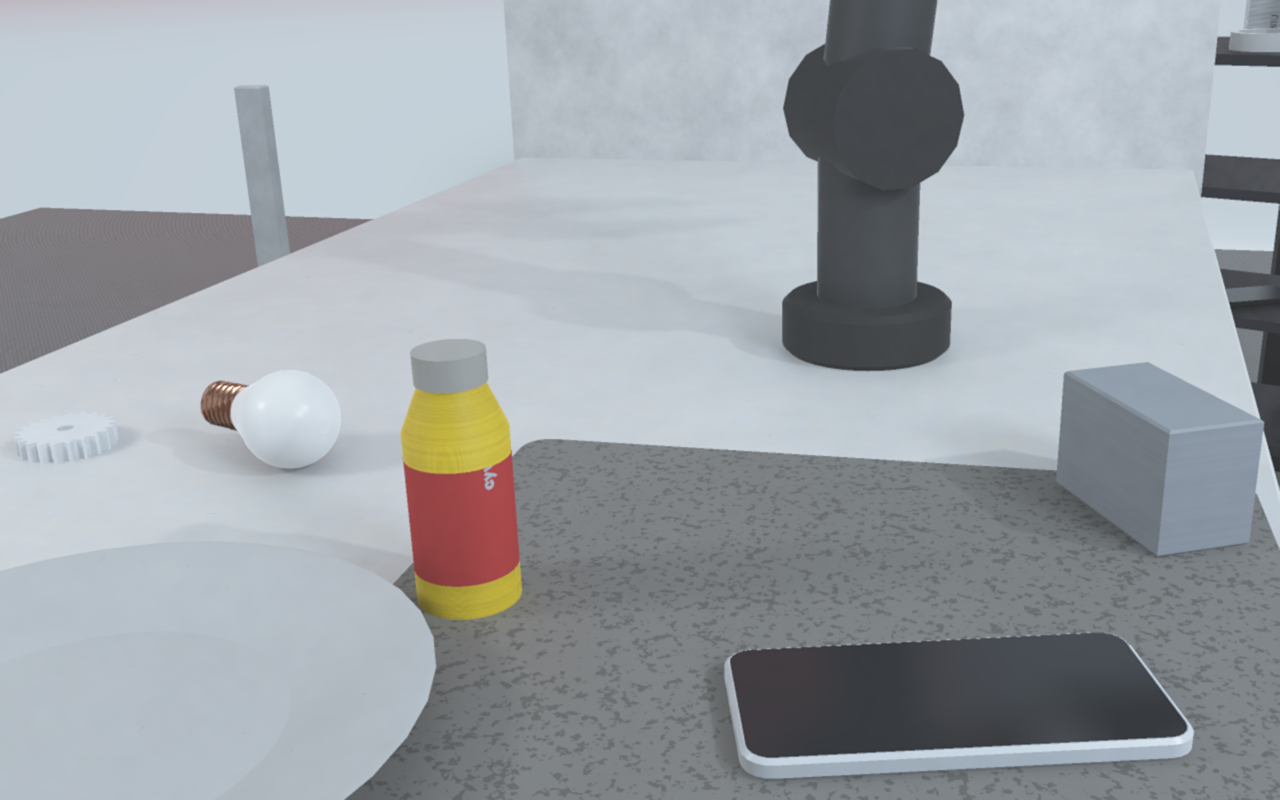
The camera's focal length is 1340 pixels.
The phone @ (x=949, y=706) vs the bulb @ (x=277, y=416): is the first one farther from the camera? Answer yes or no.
No.
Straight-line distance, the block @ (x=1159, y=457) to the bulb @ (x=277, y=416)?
distance from the block @ (x=1159, y=457) to the bulb @ (x=277, y=416) is roughly 0.422 m
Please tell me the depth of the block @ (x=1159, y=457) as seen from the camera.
The estimated depth of the block @ (x=1159, y=457) from the camera is 0.564 m.
